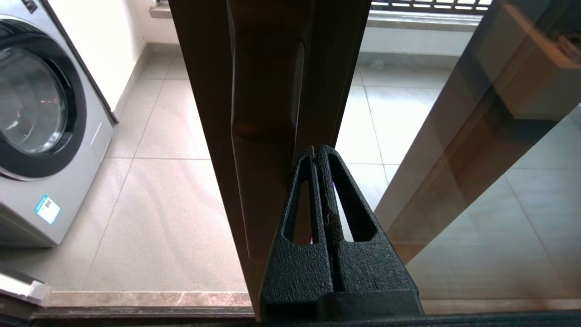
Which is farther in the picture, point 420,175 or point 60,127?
point 60,127

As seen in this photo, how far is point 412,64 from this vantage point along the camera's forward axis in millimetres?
1886

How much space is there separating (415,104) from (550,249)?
2.989 feet

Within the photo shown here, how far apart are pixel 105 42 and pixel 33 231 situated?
2.875ft

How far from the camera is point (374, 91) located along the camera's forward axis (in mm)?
1723

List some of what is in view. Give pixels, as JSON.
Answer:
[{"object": "short bar handle", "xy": [265, 91]}]

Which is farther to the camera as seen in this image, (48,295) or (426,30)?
(426,30)

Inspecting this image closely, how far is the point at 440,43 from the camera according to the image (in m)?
1.775

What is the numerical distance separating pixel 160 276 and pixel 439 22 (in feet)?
6.219

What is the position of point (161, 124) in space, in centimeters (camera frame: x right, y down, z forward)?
(-65.6, -19.1, 149.8)

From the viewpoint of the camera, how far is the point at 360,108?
1629 mm

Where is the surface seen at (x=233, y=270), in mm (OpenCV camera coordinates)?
(-214, 403, 1090)

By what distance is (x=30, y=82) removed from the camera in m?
0.936

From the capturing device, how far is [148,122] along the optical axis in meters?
1.498

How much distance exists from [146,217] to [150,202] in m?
0.068

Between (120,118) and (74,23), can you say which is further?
(120,118)

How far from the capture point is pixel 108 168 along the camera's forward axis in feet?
4.348

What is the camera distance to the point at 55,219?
41.01 inches
